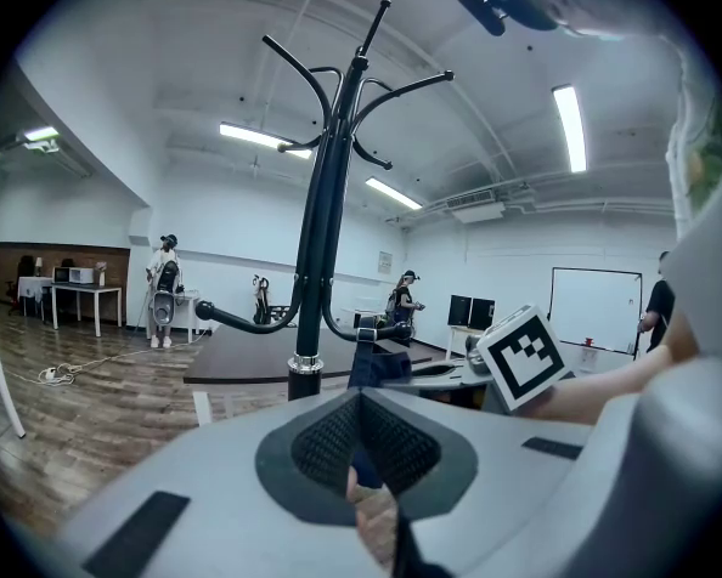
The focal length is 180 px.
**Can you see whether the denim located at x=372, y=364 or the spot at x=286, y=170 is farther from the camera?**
The spot at x=286, y=170

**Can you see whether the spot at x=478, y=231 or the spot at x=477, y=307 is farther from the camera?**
The spot at x=478, y=231

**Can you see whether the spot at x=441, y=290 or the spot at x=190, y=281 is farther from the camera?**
The spot at x=441, y=290

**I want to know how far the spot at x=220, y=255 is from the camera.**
2.67 meters

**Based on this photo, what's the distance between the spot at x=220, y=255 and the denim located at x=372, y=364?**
3.51 meters

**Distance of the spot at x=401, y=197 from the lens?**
2.80 meters

